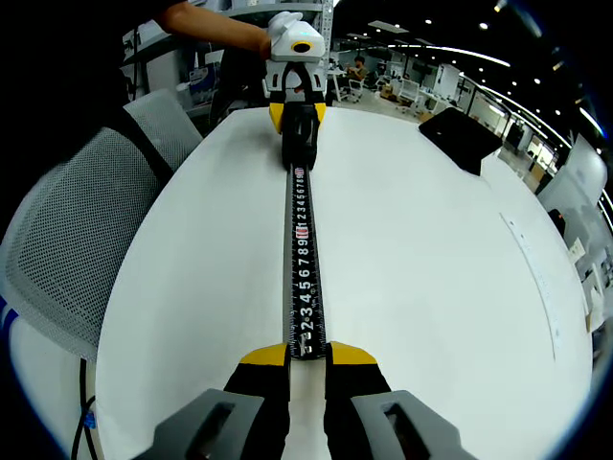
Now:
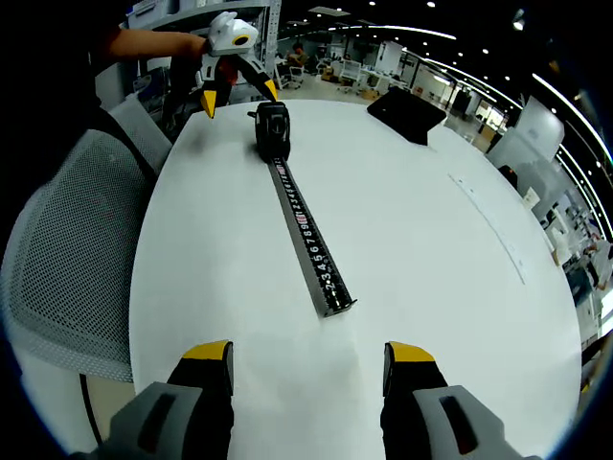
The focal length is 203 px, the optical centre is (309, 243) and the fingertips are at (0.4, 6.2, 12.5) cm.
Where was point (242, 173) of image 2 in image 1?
[259, 177]
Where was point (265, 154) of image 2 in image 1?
[287, 158]
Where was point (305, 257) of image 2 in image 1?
[288, 280]
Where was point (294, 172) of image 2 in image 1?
[315, 182]
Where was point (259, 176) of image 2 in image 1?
[273, 181]
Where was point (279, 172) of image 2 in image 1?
[295, 175]
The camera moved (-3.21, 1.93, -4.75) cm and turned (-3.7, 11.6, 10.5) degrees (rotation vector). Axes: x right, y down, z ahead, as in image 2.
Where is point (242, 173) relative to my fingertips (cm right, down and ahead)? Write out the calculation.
In image 1: (259, 177)
Lens distortion: small
Corrected for the turn = (259, 177) rotated by (3.7, -11.6, -10.5) degrees = (197, 171)
Disparity in x = 197 − 242 = -45 px
Pixels from centre = 197 − 309 = -112 px
Depth = (focal length × move right − pixels from centre × move ahead) ÷ disparity = (203 × (-3.21) − (-112) × (-4.75)) ÷ (-45) = (-651.63 − 532) ÷ (-45) = -1183.63 ÷ (-45) = 26.3 cm
Right of the camera ≈ -9.3 cm
Down from the camera ≈ -9.7 cm
From the fingertips = (right, down, depth) − fingertips = (-9.3, -9.7, 26.3) − (0.4, 6.2, 12.5) = (-9.7, -15.9, 13.8) cm
Would closing now pinch that exact spot? no
